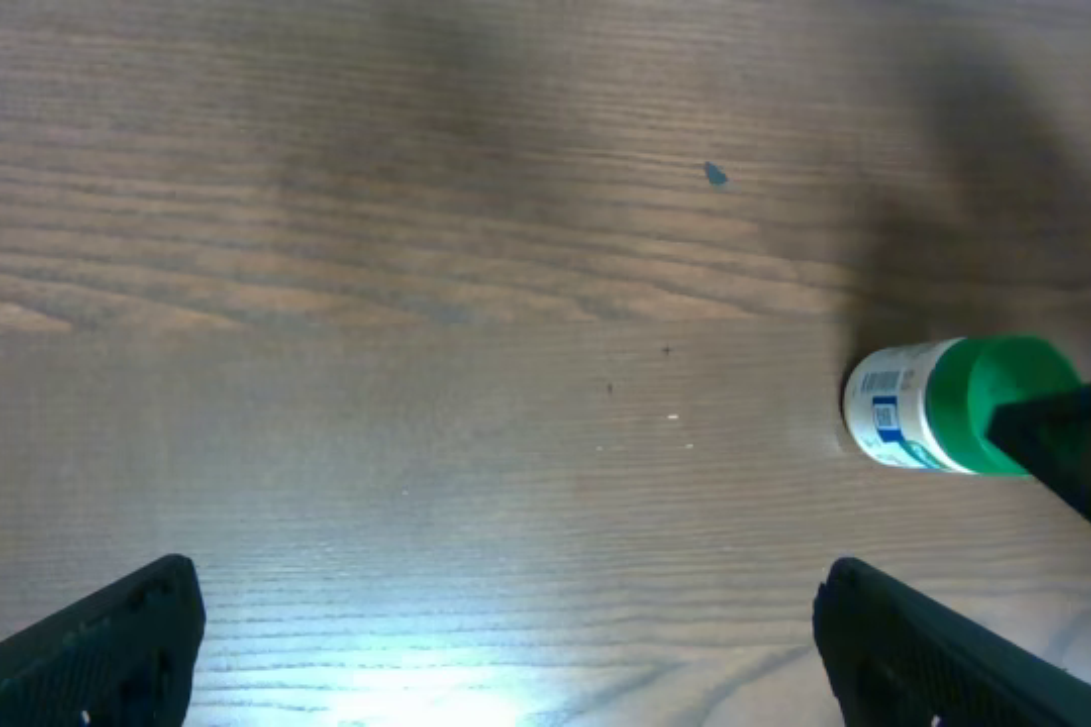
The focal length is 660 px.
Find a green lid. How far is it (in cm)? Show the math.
Pixel: (1005, 370)
Edge pixels: (955, 460), (1030, 337)
Size in the image = √((1030 - 955)² + (460 - 337)²) = 144 px
True size ≈ 6.5 cm
Distance from the camera = focal length · true size / size in the image = 660 · 6.5 / 144 = 29.8 cm
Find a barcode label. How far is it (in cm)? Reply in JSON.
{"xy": [877, 380], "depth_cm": 34.4}
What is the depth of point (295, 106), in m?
0.32
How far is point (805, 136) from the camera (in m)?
0.38
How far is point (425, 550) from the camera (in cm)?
31.8
